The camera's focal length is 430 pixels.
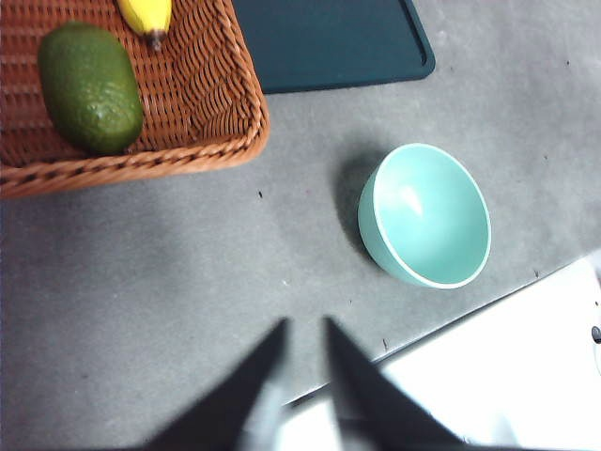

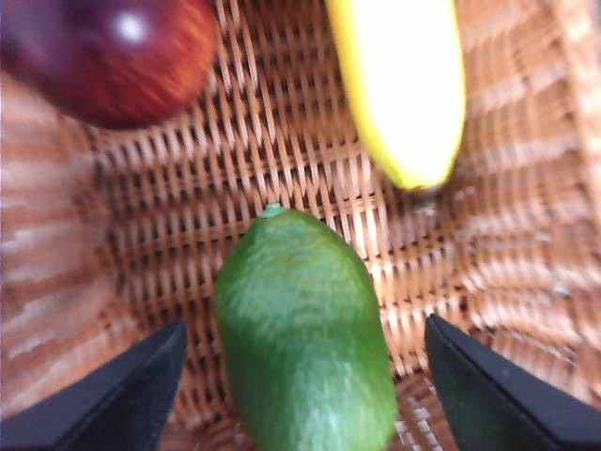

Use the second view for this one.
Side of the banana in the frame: right.
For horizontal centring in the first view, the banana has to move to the right.
